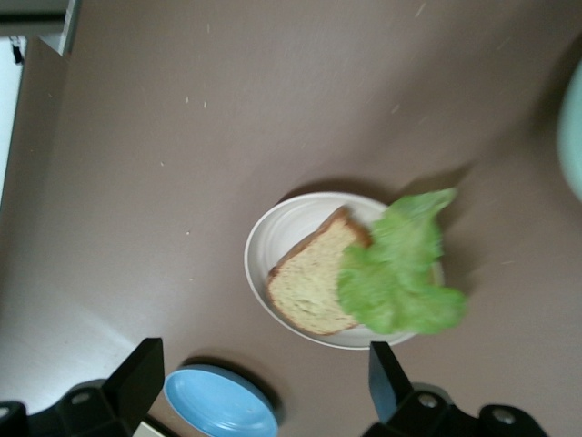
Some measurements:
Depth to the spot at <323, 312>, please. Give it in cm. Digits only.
37.9
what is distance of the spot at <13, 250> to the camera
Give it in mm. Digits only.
565
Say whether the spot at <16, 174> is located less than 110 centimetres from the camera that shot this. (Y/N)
Y
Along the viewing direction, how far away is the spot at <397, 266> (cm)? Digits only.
30.7
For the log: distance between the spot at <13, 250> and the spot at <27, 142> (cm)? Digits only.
23.5
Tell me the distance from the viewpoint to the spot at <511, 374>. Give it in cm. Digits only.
38.7
